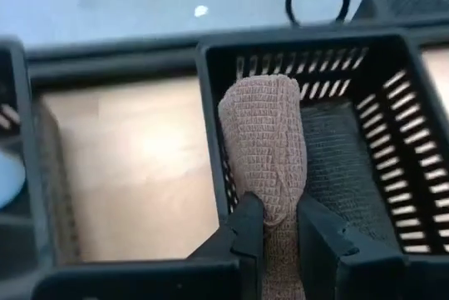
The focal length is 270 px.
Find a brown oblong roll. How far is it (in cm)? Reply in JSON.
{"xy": [259, 115], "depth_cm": 10.2}
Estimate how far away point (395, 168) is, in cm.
16.1
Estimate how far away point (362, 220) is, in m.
0.158
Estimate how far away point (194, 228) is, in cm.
14.6
